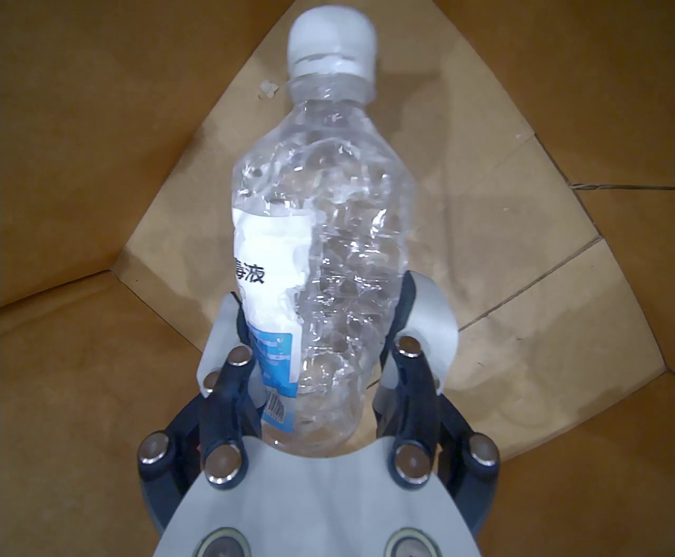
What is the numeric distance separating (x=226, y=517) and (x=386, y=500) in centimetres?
3.6

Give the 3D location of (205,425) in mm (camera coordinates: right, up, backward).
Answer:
(-33, -39, -68)

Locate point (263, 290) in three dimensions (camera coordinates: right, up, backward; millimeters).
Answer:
(-21, -4, -83)

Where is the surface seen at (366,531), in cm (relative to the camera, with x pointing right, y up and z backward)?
(0.8, -5.4, -5.2)

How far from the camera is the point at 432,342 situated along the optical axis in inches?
3.47

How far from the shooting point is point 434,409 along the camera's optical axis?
7.0 centimetres

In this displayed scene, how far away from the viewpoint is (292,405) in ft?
0.31

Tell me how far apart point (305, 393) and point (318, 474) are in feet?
0.12

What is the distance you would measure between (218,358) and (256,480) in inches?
1.63

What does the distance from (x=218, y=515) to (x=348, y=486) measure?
0.097 feet

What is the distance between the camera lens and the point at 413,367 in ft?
0.25

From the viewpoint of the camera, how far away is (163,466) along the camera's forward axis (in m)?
0.07

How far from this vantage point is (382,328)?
94 millimetres

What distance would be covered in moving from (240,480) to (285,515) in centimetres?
1.3

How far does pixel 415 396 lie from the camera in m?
0.07

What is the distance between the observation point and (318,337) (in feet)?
0.29

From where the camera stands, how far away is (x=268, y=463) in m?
0.06
